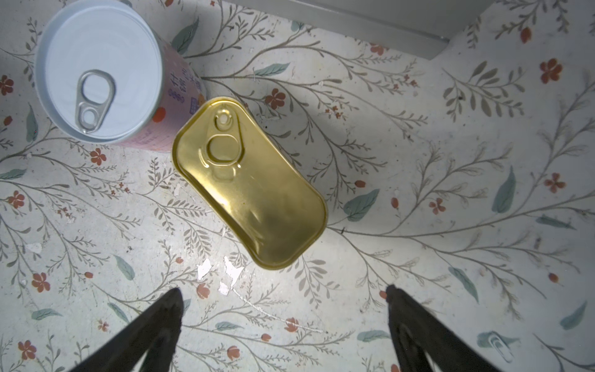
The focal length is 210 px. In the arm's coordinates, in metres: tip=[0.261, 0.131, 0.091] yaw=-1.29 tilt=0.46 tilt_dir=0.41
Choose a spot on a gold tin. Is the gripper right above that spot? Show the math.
Gold tin: at (226, 158)
Going straight down, the gripper lands at: (287, 270)
Offset right in the picture ~ -0.037 m
Offset up in the picture ~ 0.064 m
Picture right, in the arm's axes = (cos(yaw), sin(yaw)) = (cos(-1.29), sin(-1.29)) = (0.277, -0.961)
Picture up, in the arm's axes = (-sin(yaw), cos(yaw)) = (0.961, 0.277)
Move = offset right * picture right + offset up * picture up = -0.037 * (0.277, -0.961) + 0.064 * (0.961, 0.277) = (0.051, 0.053) m
New position = tip + move = (0.261, 0.131) + (0.051, 0.053) = (0.312, 0.184) m
Distance to move = sqrt(0.051**2 + 0.053**2) = 0.074 m
Lined up (within 0.02 m)? 0.074 >= 0.02, so no
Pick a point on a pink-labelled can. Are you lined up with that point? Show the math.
Pink-labelled can: at (121, 90)
Going straight down, the gripper lands at: (287, 270)
Offset right in the picture ~ -0.092 m
Offset up in the picture ~ 0.098 m
Picture right, in the arm's axes = (cos(yaw), sin(yaw)) = (cos(-1.29), sin(-1.29)) = (0.277, -0.961)
Picture up, in the arm's axes = (-sin(yaw), cos(yaw)) = (0.961, 0.277)
Move = offset right * picture right + offset up * picture up = -0.092 * (0.277, -0.961) + 0.098 * (0.961, 0.277) = (0.069, 0.116) m
New position = tip + move = (0.261, 0.131) + (0.069, 0.116) = (0.330, 0.247) m
Distance to move = sqrt(0.069**2 + 0.116**2) = 0.135 m
Lined up (within 0.02 m)? 0.135 >= 0.02, so no
